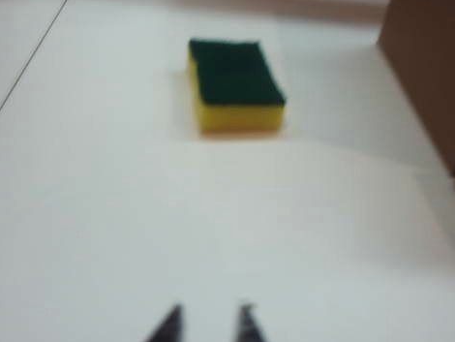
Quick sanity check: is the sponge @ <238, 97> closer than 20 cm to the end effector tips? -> No
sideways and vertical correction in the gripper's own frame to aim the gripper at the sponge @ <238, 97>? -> Left: 0.6 cm; down: 5.6 cm
